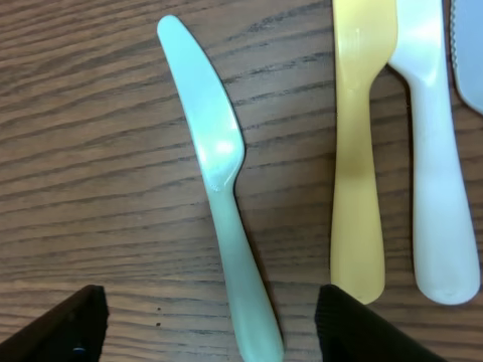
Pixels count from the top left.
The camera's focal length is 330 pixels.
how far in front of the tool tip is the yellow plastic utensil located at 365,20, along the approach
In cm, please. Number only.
7.2

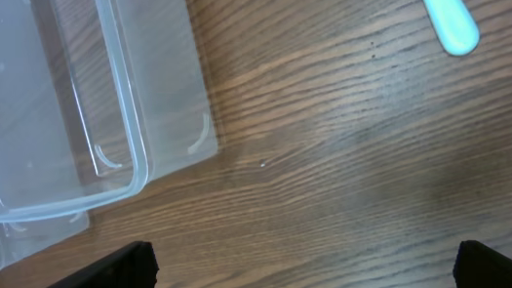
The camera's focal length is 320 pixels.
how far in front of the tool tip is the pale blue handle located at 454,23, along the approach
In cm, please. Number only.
14.2

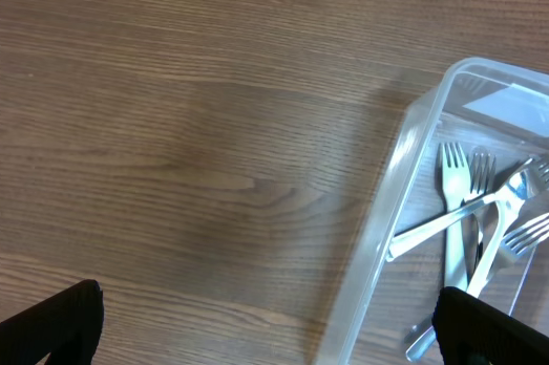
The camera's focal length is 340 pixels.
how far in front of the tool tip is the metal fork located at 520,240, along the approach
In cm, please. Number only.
19.4

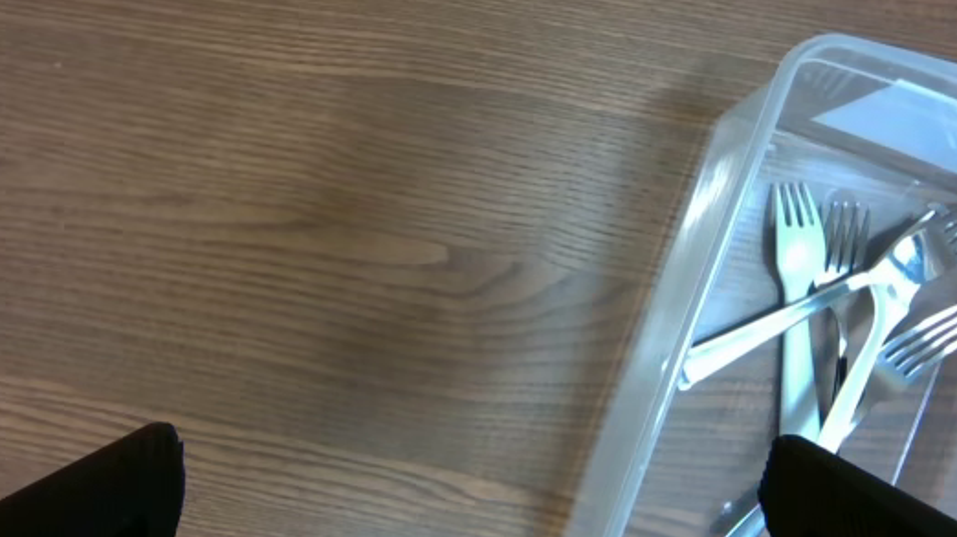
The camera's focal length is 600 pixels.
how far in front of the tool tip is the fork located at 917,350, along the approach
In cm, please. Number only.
19.8

